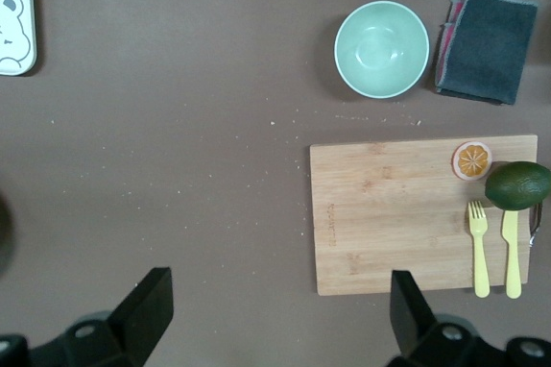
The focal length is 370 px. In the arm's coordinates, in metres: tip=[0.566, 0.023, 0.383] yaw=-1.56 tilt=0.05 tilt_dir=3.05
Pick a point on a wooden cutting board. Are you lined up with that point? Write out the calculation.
Wooden cutting board: pixel (391, 200)
Where the gripper would land: (300, 141)
Offset right in the image ~ 0.131 m
Offset up in the image ~ -0.087 m
Image right, in the arm's axes = (cos(yaw), sin(yaw)) = (cos(-1.56), sin(-1.56)) = (0.011, -1.000)
Image up, in the arm's axes = (-sin(yaw), cos(yaw)) = (1.000, 0.011)
Move = offset right * image right + offset up * image up = 0.131 * (0.011, -1.000) + (-0.087) * (1.000, 0.011) = (-0.086, -0.132) m
Target = tip + move = (0.566, 0.023) + (-0.086, -0.132) = (0.480, -0.109) m
Length of the move = sqrt((-0.086)**2 + (-0.132)**2) = 0.158 m
Lined up (within 0.02 m)? 0.158 >= 0.02, so no
